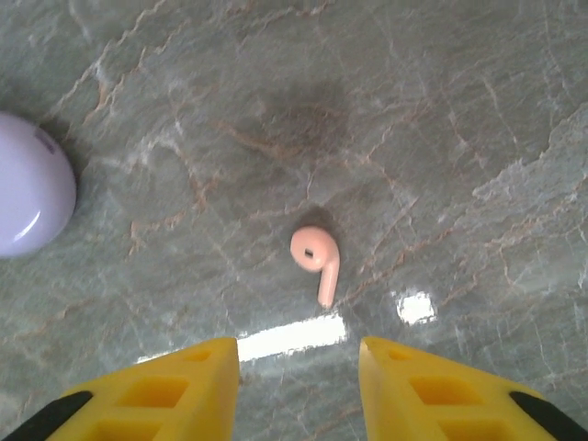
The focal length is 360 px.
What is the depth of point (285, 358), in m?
0.15
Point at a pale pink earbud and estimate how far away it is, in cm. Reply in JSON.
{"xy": [313, 247], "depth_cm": 12.6}
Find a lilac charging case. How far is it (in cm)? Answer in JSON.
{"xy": [38, 183], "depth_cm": 11.4}
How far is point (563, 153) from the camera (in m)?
0.13
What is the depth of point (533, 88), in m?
0.12
